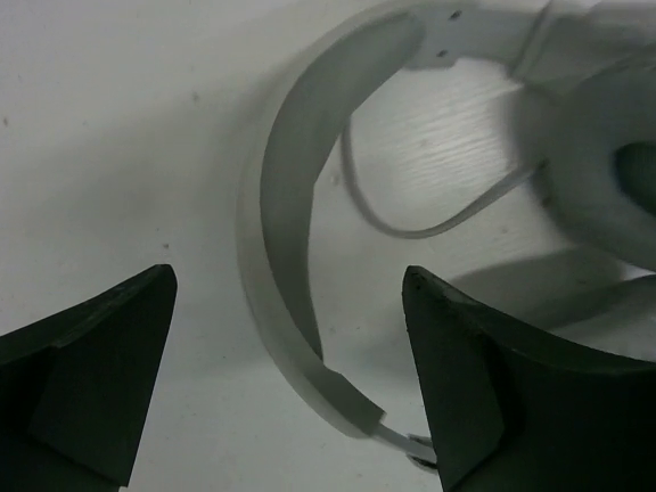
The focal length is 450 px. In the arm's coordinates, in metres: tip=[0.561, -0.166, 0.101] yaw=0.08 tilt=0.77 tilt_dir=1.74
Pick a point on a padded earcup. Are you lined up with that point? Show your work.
Padded earcup: pixel (613, 113)
Spot straight below the gripper: (306, 237)
Error right in the image ≈ 0.128 m
Error up in the image ≈ 0.057 m
Image right, in the arm's axes = (cos(yaw), sin(yaw)) = (cos(0.08), sin(0.08)) = (0.997, 0.080)
Image up, in the arm's axes = (-sin(yaw), cos(yaw)) = (-0.080, 0.997)
Move = error right × image right + error up × image up = 0.128 × (0.997, 0.080) + 0.057 × (-0.080, 0.997) = (0.123, 0.067) m
Target = tip + move = (0.561, -0.166) + (0.123, 0.067) = (0.684, -0.099) m
Distance to move = √(0.123² + 0.067²) = 0.140 m
Lined up (within 0.02 m)? 0.140 ≥ 0.02, so no
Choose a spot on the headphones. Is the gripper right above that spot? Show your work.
Headphones: pixel (590, 58)
Spot straight below the gripper: (306, 237)
Error right in the image ≈ 0.136 m
Error up in the image ≈ 0.087 m
Image right, in the arm's axes = (cos(yaw), sin(yaw)) = (cos(0.08), sin(0.08)) = (0.997, 0.080)
Image up, in the arm's axes = (-sin(yaw), cos(yaw)) = (-0.080, 0.997)
Move = error right × image right + error up × image up = 0.136 × (0.997, 0.080) + 0.087 × (-0.080, 0.997) = (0.129, 0.098) m
Target = tip + move = (0.561, -0.166) + (0.129, 0.098) = (0.690, -0.068) m
Distance to move = √(0.129² + 0.098²) = 0.162 m
Lined up (within 0.02 m)? 0.162 ≥ 0.02, so no
